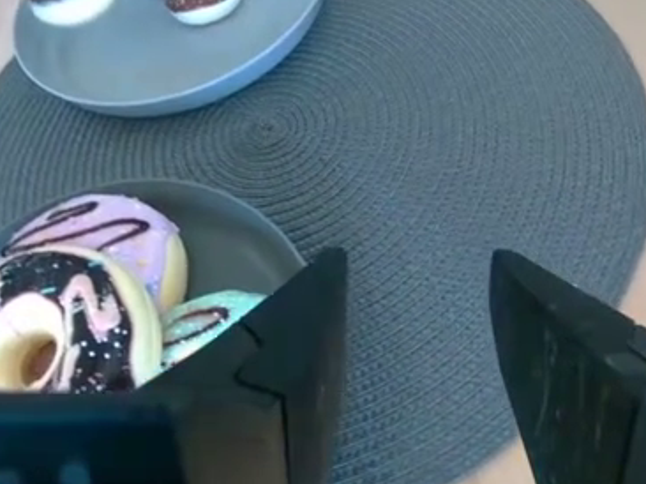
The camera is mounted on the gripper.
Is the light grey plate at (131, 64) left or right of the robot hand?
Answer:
My answer: left.
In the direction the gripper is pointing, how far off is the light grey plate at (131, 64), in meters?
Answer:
0.238 m in the pointing direction.
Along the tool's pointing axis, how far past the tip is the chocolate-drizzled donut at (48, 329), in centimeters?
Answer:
Looks like 6.3 cm.
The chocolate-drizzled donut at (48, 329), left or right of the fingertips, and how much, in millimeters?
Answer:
For the chocolate-drizzled donut at (48, 329): 116 mm to the left.
